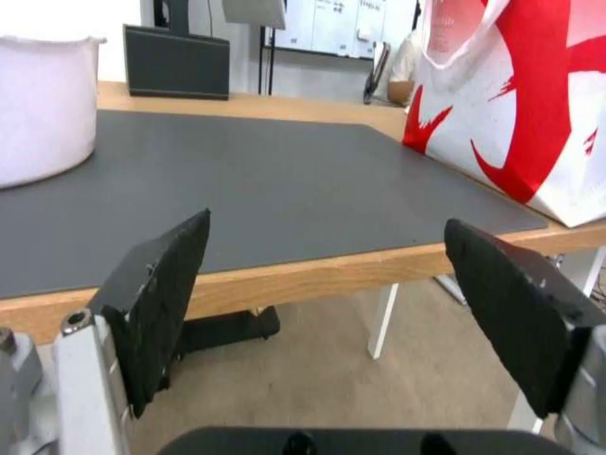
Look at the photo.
### Along the camera's viewing axis, how much farther is pixel <272, 133> than the bag at pixel <537, 107>?
A) 8.9 centimetres
B) 17.3 centimetres
C) 65.9 centimetres
D) 33.7 centimetres
B

### Along the camera's viewing axis, how much farther is pixel <431, 114> than pixel <548, 310>?
A) 14.1 centimetres
B) 8.1 centimetres
C) 24.6 centimetres
D) 43.0 centimetres
D

### Along the camera's viewing axis, how much farther is pixel <471, 150> than pixel <508, 100>?
A) 2.1 centimetres
B) 3.8 centimetres
C) 6.7 centimetres
C

### Along the camera's viewing axis, how much farther is pixel <410, 60> than pixel <335, 251>?
A) 354.3 centimetres
B) 183.2 centimetres
C) 94.7 centimetres
B

### I want to know how far the bag at pixel <537, 107> is from pixel <431, 114>.
A) 9.0 centimetres
B) 16.8 centimetres
B

### Can you estimate how far pixel <410, 60> is from pixel <548, 310>?
A) 231.1 centimetres
B) 146.0 centimetres
A

